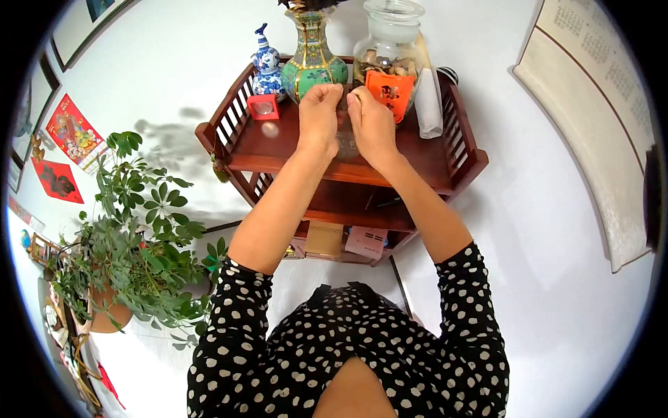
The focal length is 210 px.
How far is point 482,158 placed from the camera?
301mm

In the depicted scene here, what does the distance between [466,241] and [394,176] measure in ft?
0.516

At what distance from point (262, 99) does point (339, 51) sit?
300mm

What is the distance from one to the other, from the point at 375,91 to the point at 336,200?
374 mm

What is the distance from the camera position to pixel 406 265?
1.288 meters

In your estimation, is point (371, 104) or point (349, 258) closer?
point (371, 104)

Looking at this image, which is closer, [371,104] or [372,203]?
[371,104]

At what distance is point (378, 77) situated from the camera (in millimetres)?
355

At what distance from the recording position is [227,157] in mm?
430

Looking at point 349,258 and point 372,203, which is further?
point 349,258

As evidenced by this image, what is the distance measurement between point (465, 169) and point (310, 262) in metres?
1.310

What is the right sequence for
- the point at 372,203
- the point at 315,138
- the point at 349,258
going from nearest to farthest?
the point at 315,138, the point at 372,203, the point at 349,258

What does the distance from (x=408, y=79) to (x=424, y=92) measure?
7.9 cm

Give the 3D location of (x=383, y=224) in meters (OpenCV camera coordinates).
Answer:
(0.156, 0.086, 0.668)

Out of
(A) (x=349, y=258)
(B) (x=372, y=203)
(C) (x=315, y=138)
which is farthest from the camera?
(A) (x=349, y=258)

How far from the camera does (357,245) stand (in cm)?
79.9

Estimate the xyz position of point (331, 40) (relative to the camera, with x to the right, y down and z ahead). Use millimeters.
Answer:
(-11, -498, 547)

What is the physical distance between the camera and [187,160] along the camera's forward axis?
89.5 centimetres

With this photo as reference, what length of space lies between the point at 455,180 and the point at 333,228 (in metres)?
0.607

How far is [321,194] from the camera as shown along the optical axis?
2.215ft

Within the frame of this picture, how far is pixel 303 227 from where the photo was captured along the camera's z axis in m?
0.908

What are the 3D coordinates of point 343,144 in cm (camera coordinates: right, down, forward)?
(1.8, -10.0, 39.9)

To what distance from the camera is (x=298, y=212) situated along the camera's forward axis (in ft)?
1.015
